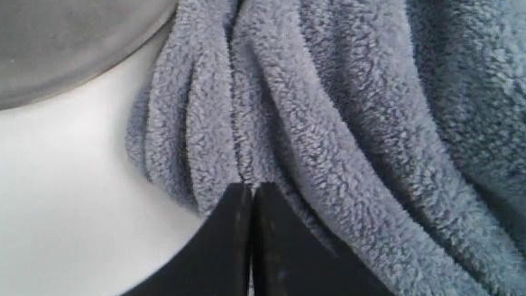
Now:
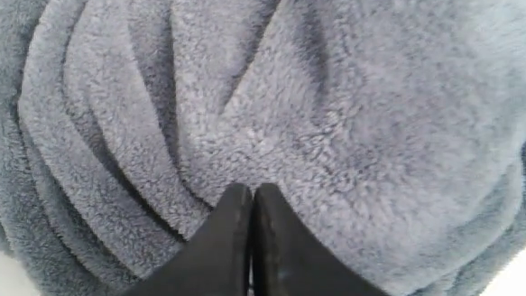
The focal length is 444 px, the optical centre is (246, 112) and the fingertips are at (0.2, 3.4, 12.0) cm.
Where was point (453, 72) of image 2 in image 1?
out of view
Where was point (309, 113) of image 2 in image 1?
out of view
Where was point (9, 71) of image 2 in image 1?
out of view
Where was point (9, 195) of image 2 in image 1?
[210, 120]
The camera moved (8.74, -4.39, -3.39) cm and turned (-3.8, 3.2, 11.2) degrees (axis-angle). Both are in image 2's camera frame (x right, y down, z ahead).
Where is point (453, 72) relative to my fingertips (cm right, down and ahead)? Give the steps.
Same point in image 1: out of view, so can't triangulate
Depth by eye ≈ 15.0 cm
Right of the camera = (x − centre x) × depth ÷ focal length = (453 − 246) × 15.0 ÷ 444 = 7.0 cm
Down from the camera = (y − centre y) × depth ÷ focal length = (72 − 112) × 15.0 ÷ 444 = -1.4 cm
From the fingertips = (right, down, depth) − fingertips = (7.0, -1.4, 15.0) − (0.2, 3.4, 12.0) = (6.8, -4.8, 3.0) cm
If I closed now, would that point be between the fingertips? no
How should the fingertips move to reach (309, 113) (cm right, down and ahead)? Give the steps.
Same point in image 1: out of view, so can't triangulate
Depth by eye ≈ 16.0 cm
Right of the camera = (x − centre x) × depth ÷ focal length = (309 − 246) × 16.0 ÷ 444 = 2.3 cm
Down from the camera = (y − centre y) × depth ÷ focal length = (113 − 112) × 16.0 ÷ 444 = 0.0 cm
From the fingertips = (right, down, depth) − fingertips = (2.3, 0.0, 16.0) − (0.2, 3.4, 12.0) = (2.1, -3.4, 4.0) cm
If I closed now, would that point be between the fingertips? no
